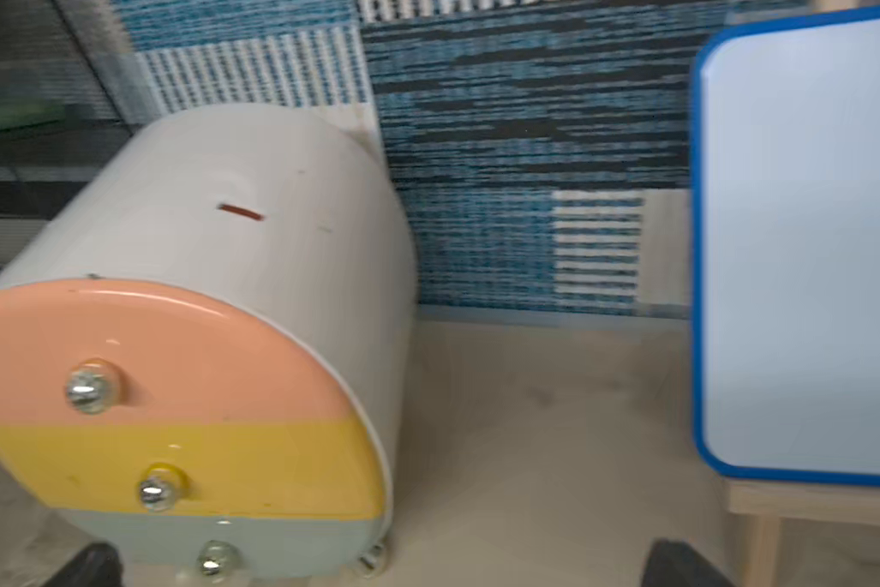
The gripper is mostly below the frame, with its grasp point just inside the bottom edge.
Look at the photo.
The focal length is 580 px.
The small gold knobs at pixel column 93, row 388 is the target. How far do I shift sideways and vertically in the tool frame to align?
13.4 centimeters to the left, then 8.2 centimeters down

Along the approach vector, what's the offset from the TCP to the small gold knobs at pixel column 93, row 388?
14.5 centimeters

